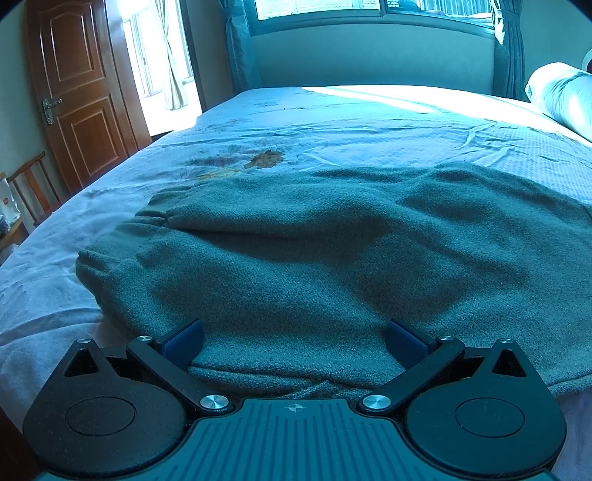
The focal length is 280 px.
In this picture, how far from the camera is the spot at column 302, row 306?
about 5.9 in
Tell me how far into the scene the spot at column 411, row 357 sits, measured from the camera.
about 4.2 in
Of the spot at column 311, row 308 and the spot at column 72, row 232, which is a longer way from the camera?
the spot at column 72, row 232
